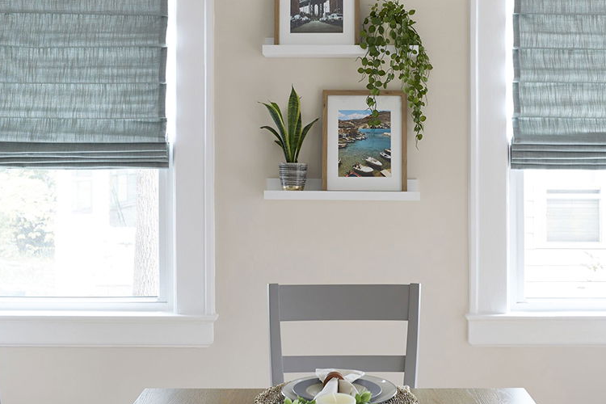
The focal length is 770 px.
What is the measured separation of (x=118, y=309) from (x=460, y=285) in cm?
126

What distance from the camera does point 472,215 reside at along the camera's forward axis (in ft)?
8.98

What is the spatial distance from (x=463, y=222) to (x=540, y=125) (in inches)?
17.4

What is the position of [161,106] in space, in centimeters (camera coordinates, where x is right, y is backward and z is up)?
(-50, -279, 34)

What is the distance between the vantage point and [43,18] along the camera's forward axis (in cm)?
282

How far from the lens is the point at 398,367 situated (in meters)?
2.13

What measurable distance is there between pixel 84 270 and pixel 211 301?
52cm

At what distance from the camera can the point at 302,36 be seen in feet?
8.98

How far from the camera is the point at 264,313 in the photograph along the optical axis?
9.21 feet

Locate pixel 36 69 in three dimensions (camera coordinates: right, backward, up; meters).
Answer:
(-0.94, -2.82, 0.47)

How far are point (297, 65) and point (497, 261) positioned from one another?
101cm

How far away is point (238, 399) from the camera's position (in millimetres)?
1802

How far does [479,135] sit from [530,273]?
57 cm

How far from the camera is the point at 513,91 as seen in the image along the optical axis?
2727mm

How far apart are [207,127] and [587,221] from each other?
1.44 m

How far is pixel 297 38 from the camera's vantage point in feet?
8.98

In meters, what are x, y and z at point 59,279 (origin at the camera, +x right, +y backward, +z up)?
(-0.90, -2.95, -0.29)

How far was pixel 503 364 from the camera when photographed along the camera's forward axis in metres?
2.76
